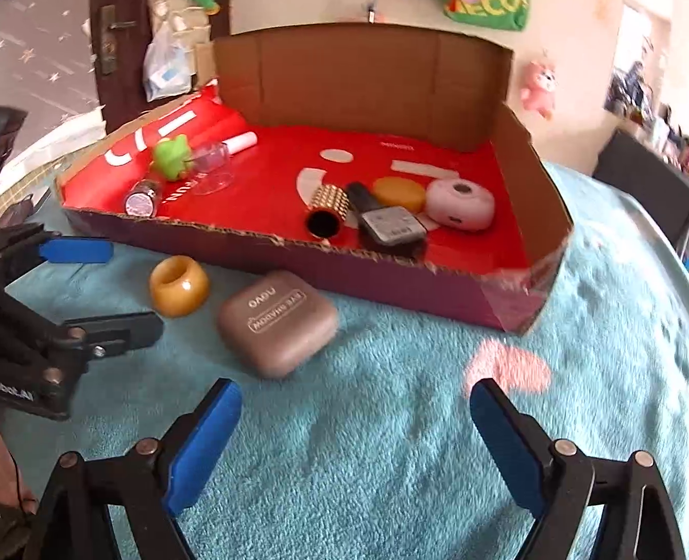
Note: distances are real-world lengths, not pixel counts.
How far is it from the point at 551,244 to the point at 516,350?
0.191 feet

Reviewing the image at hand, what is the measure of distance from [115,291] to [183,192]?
118 mm

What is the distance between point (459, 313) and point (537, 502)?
10.4 cm

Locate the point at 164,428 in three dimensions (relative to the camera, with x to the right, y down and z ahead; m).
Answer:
(-0.079, 0.063, 0.110)

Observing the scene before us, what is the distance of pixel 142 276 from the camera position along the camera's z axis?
6.98 inches

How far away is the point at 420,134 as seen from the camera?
32.7 centimetres

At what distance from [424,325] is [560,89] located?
4.678 ft

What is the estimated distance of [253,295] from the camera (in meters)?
0.14

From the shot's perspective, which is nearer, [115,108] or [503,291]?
[503,291]

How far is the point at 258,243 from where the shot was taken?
0.461ft

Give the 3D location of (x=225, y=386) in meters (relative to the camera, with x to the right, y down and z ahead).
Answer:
(-0.042, 0.036, 0.100)

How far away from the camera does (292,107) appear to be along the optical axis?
1.137ft

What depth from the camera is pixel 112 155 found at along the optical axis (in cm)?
22.8

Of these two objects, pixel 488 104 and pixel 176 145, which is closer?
pixel 176 145

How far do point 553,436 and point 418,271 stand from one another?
0.320 ft

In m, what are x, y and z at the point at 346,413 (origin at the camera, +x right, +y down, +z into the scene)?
(0.001, 0.055, 0.121)

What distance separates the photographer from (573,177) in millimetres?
335

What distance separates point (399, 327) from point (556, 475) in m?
0.10

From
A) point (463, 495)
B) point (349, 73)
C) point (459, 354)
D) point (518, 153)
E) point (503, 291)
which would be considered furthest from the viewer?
point (349, 73)

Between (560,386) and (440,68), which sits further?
(440,68)

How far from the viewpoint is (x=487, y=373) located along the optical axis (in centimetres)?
13.3

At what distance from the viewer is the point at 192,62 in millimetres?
956

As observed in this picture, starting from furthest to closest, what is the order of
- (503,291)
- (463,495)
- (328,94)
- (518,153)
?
(328,94), (518,153), (503,291), (463,495)
